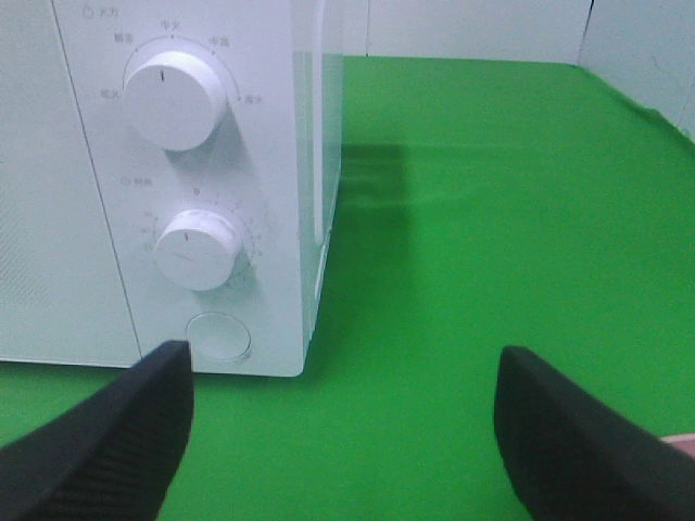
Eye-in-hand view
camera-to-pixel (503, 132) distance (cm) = 67.8
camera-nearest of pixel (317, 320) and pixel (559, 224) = pixel (317, 320)
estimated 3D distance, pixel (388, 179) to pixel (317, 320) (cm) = 23.3
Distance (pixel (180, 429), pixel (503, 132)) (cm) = 63.4
